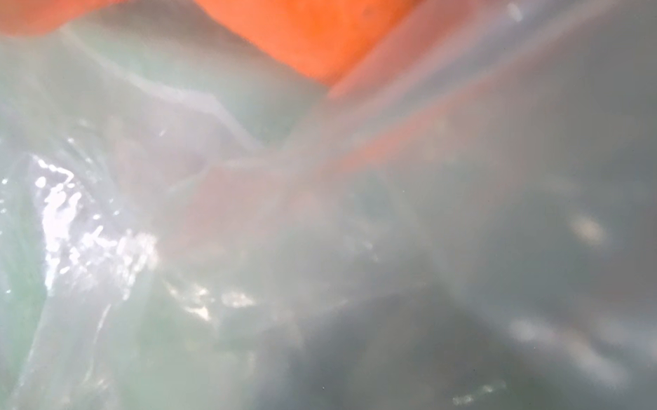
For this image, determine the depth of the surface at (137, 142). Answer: I'd estimate 9.3cm.
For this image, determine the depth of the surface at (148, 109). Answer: I'd estimate 9.0cm.
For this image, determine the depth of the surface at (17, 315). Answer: I'd estimate 12.0cm.
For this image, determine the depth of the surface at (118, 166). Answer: I'd estimate 9.6cm.
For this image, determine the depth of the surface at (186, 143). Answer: I'd estimate 8.9cm.
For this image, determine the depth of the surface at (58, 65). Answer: I'd estimate 9.4cm.
